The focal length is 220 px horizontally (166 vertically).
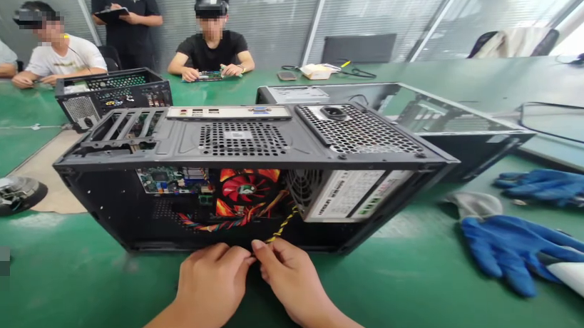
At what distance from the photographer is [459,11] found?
3.753 metres

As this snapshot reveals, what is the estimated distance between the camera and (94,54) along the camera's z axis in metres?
1.048

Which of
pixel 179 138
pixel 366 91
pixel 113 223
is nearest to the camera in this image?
pixel 179 138

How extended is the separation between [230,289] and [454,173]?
57.7 cm

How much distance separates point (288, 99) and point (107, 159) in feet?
1.790

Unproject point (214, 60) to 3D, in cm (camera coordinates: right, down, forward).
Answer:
(-48.8, -93.1, 139.8)

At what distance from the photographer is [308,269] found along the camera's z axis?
325 mm

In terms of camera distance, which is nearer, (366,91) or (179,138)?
(179,138)

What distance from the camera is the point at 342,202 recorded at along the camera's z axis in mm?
294

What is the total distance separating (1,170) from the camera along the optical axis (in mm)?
377

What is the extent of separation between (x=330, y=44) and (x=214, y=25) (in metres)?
0.796

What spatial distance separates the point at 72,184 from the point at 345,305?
0.426 metres

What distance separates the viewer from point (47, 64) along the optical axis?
998mm

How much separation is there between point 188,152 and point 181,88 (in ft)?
3.486

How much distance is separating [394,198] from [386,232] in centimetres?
24.3

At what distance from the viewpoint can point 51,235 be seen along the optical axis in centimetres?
28.5

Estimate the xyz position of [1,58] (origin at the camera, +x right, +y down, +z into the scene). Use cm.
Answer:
(-217.6, -111.0, 97.8)

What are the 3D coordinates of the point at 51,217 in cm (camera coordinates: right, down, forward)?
(-46.2, 15.2, 31.4)

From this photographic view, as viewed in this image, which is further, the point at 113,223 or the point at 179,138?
the point at 113,223

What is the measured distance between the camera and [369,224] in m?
0.337

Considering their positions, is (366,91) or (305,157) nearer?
(305,157)

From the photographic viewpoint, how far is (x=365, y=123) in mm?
306

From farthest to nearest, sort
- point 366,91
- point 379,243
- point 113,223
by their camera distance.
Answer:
point 366,91, point 379,243, point 113,223
